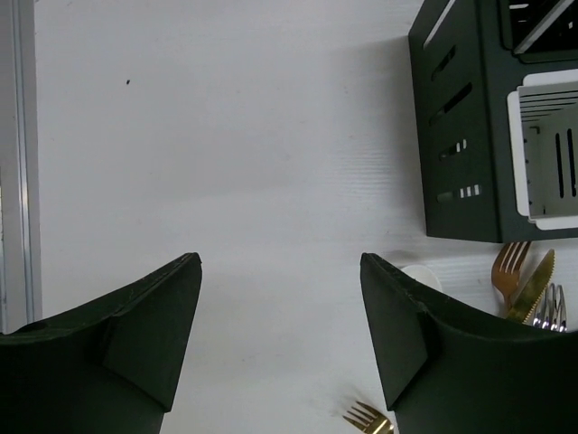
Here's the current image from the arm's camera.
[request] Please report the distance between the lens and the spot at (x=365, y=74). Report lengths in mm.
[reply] Maybe 326 millimeters.
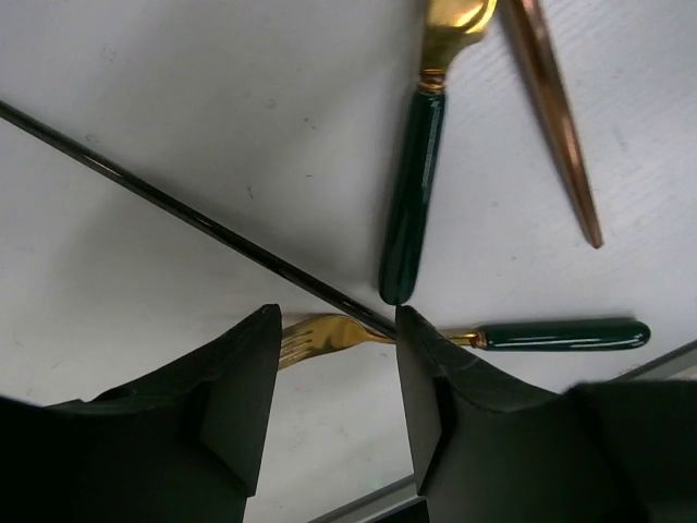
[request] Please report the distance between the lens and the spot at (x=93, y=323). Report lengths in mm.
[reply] Maybe 162 millimeters.
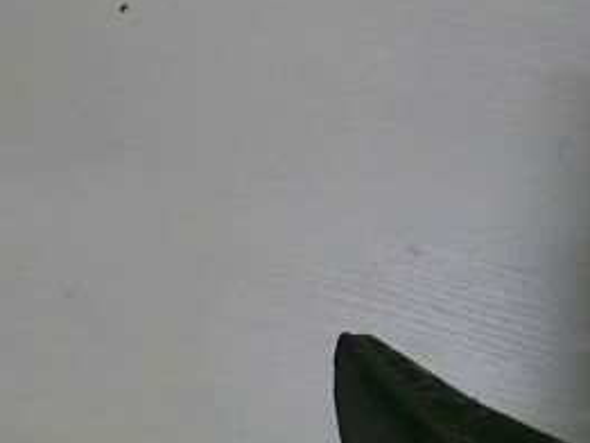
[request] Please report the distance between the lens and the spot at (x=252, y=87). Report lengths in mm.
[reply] Maybe 412 millimeters.
